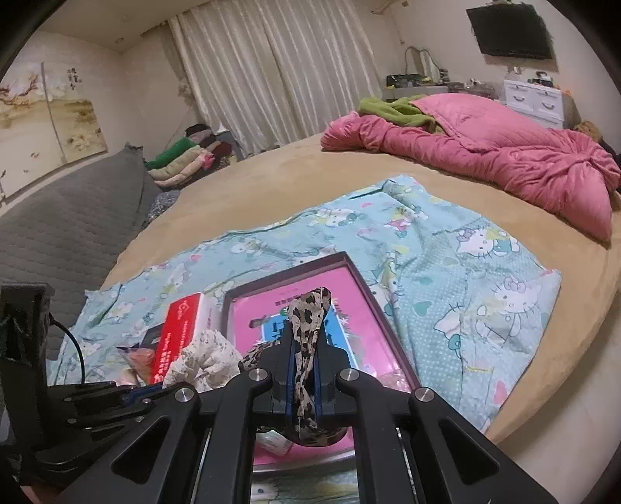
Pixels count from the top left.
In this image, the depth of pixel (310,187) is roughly 30.7in.
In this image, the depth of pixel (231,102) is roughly 85.9in.
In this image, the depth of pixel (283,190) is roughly 33.2in.
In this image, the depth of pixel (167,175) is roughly 65.1in.
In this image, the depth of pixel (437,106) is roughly 29.3in.
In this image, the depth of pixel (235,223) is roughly 28.8in.
